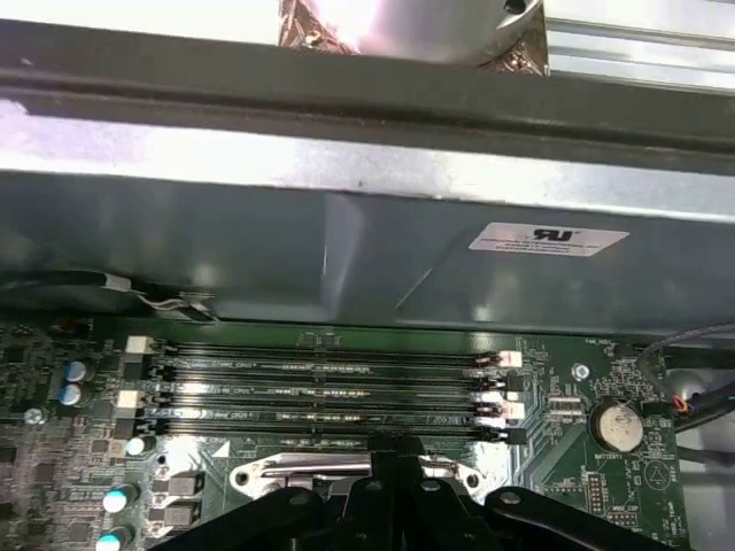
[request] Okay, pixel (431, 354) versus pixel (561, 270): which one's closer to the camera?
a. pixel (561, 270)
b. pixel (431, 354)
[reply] a
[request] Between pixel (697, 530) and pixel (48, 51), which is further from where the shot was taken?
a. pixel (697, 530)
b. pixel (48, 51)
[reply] a
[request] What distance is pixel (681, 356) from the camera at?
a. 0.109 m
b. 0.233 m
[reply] b
